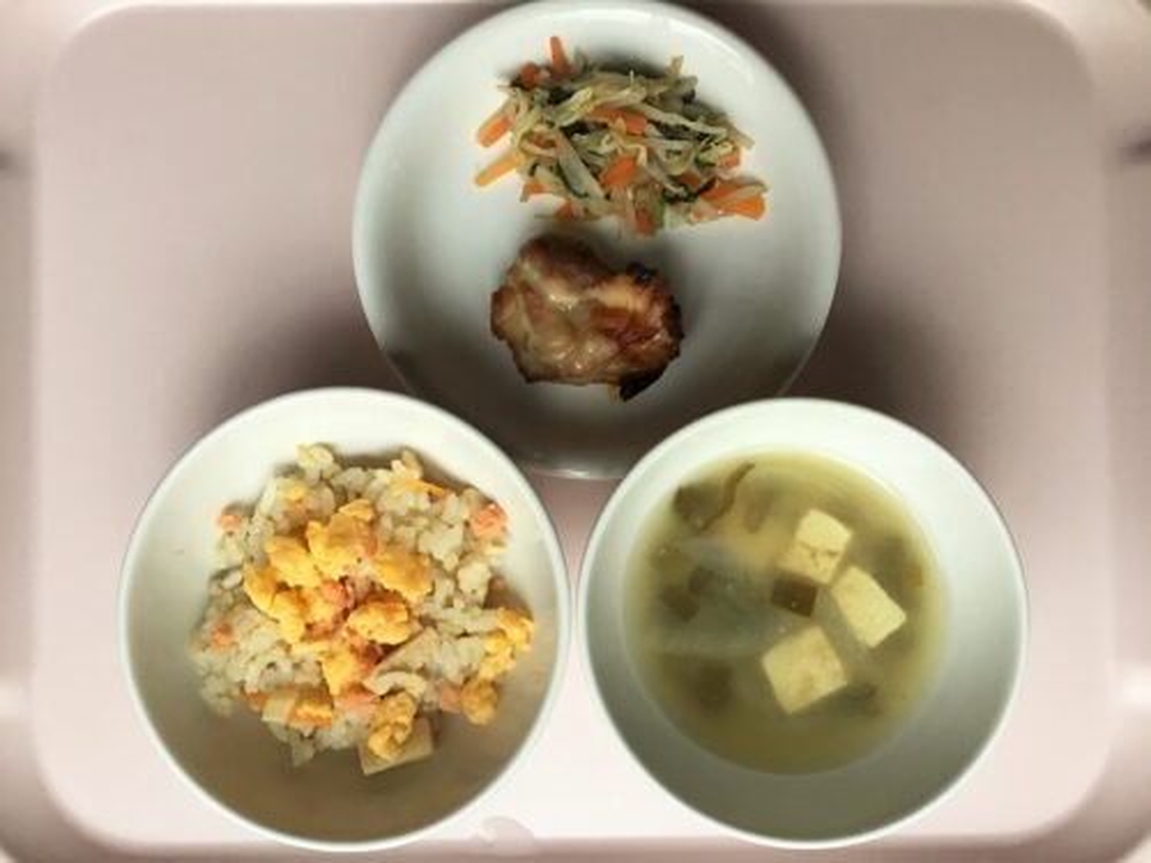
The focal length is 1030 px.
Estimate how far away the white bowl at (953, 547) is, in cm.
31.9
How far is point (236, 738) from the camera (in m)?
0.289
